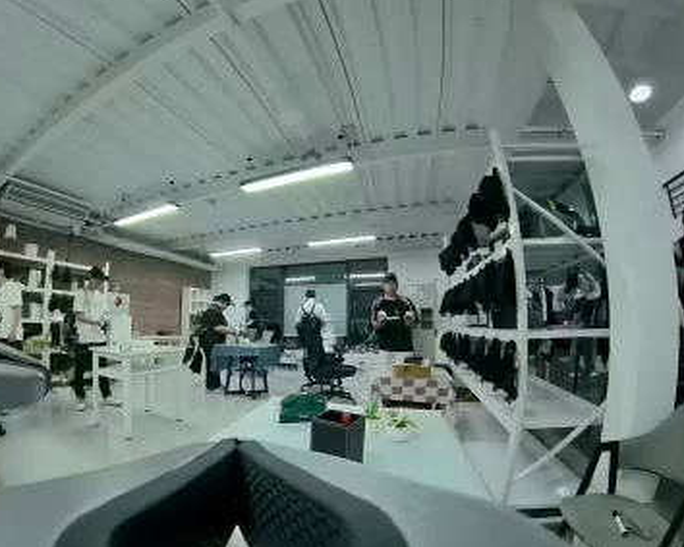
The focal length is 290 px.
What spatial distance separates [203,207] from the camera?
13.151 ft

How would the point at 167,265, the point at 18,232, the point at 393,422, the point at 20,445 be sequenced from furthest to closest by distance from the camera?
the point at 167,265, the point at 18,232, the point at 20,445, the point at 393,422

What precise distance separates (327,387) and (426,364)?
2.33m

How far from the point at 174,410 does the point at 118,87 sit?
3.13m

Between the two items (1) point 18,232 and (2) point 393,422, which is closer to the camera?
(2) point 393,422

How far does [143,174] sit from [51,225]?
194.9 centimetres

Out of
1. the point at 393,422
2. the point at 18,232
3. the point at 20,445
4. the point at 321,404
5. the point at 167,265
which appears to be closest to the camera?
the point at 393,422

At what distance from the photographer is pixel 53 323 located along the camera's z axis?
2.52m

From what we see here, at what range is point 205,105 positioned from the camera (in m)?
2.11

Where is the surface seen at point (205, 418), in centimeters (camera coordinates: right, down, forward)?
(-133.6, 152.7, 256.9)

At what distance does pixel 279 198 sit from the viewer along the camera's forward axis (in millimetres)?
4067

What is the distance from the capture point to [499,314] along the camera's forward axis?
2.21 metres

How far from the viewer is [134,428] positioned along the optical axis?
1973mm

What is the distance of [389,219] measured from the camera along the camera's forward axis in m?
4.76

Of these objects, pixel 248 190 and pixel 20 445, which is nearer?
pixel 20 445

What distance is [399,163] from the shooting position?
3.46 metres

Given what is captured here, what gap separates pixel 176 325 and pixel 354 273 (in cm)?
350.3

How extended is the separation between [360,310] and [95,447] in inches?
183.11

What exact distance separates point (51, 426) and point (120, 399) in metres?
1.06

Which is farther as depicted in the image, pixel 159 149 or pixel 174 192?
pixel 174 192

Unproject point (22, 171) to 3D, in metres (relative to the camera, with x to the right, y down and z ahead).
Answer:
(-3.558, -1.375, 1.990)

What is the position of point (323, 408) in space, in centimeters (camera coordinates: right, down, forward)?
(-4.0, 41.9, 86.7)

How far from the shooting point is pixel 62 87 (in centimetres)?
136.6
